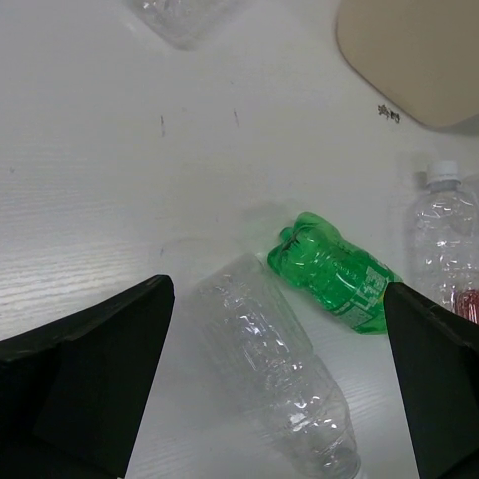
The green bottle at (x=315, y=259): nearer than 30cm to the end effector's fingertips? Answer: Yes.
